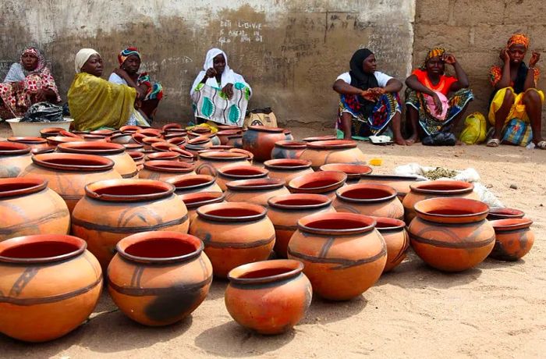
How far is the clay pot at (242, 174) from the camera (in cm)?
466.4
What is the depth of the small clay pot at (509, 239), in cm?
418.0
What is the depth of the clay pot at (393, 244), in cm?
384.8
